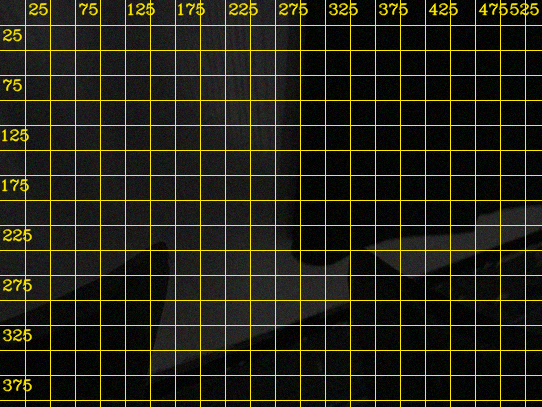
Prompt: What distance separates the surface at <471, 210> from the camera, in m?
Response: 0.21 metres

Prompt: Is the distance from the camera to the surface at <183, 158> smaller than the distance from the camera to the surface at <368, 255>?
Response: no

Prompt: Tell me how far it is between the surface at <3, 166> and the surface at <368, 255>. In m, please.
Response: 0.12 metres

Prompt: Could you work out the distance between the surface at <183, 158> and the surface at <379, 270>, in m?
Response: 0.08 metres

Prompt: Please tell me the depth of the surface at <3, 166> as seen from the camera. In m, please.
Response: 0.13 metres

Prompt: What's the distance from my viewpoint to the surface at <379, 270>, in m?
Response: 0.11 metres

